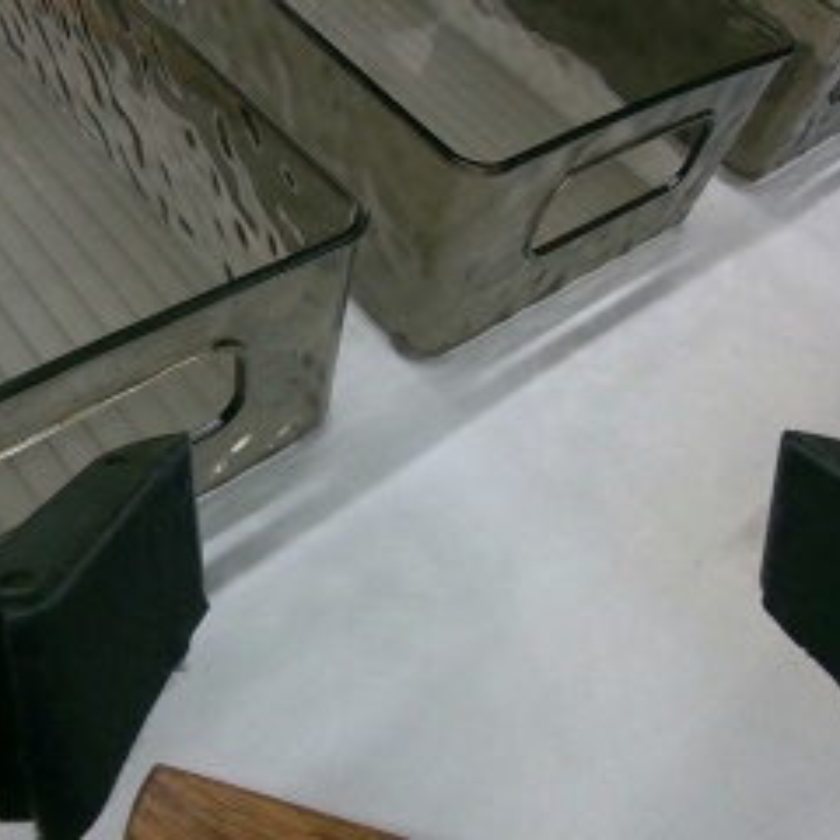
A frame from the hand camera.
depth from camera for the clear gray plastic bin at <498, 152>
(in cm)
31.2 cm
